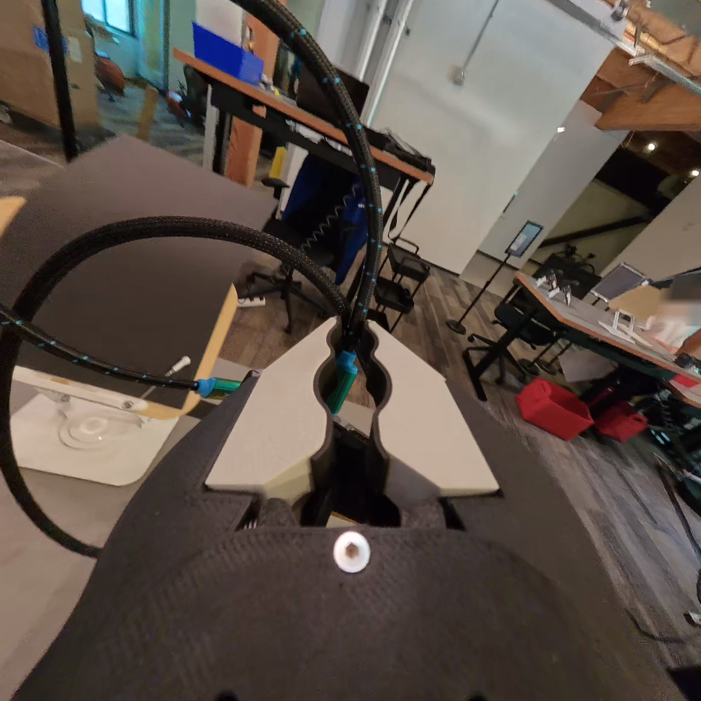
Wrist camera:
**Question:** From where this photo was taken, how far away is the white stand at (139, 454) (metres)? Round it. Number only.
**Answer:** 0.51

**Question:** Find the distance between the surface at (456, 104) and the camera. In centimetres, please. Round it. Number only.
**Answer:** 352

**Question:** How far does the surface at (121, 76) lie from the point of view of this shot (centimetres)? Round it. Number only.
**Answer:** 374

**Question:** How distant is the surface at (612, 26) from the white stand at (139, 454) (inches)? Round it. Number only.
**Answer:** 205

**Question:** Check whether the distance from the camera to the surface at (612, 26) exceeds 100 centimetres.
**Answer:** Yes.

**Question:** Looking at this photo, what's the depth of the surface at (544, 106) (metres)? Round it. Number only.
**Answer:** 3.50

